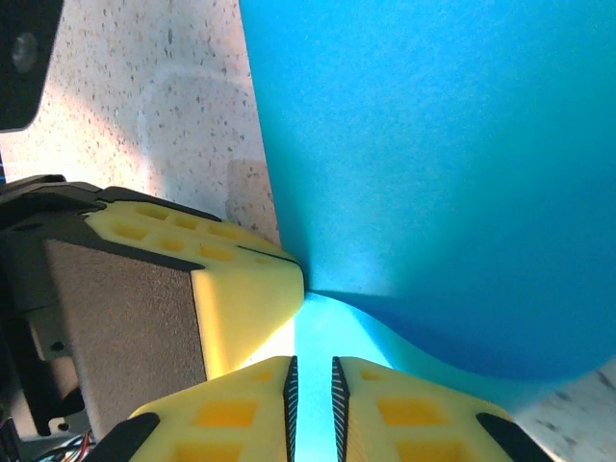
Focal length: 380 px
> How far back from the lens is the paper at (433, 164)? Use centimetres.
Approximately 8.7 centimetres.
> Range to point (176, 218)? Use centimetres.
Approximately 12.4 centimetres.
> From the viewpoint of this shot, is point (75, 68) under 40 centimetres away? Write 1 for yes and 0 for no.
1
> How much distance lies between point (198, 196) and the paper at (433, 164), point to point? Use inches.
Approximately 4.1 inches.
